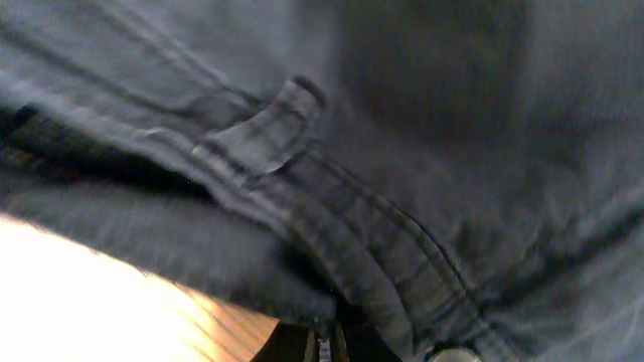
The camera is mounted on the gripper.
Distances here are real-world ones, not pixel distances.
> Based on this photo, what's the distance between point x=199, y=190 and point x=66, y=204?
3.6 cm
> Kindly provide the distance between point x=530, y=157 and point x=537, y=225.
2.6 cm
> i need the depth for point x=66, y=204
9.1 cm
> Farther one, point x=530, y=157 or point x=199, y=190?
Point x=530, y=157
